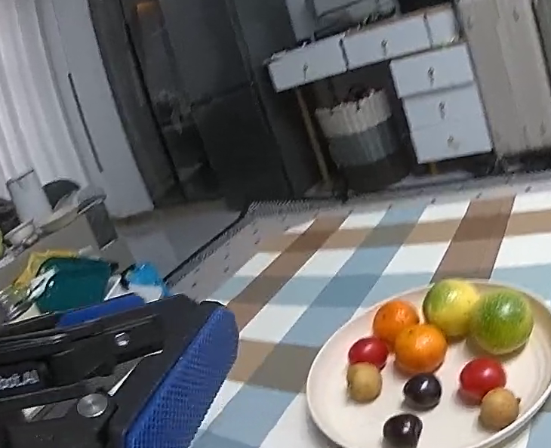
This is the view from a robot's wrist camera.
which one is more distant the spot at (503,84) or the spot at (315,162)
spot at (315,162)
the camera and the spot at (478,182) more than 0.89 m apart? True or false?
True
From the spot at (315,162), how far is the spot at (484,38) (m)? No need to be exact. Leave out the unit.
1.2
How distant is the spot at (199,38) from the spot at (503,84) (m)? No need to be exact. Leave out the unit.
1.6
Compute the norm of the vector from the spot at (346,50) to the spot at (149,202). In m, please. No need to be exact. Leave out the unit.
2.0
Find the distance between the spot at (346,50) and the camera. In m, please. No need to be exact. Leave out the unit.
2.0
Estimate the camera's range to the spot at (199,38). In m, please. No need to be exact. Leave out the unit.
2.4
